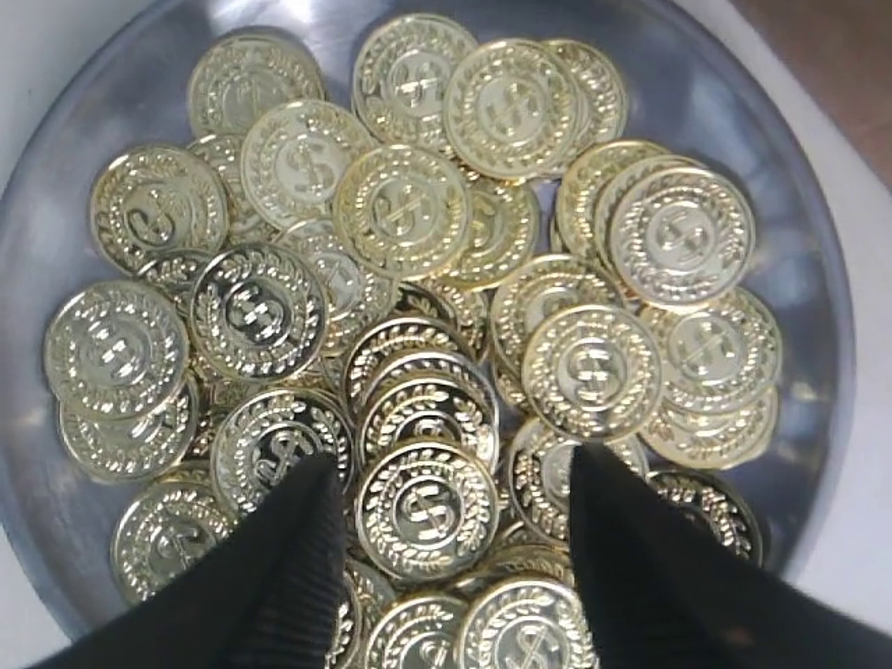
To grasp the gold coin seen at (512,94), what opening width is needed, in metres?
roughly 0.032 metres
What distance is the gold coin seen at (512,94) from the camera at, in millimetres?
roughly 168 millimetres
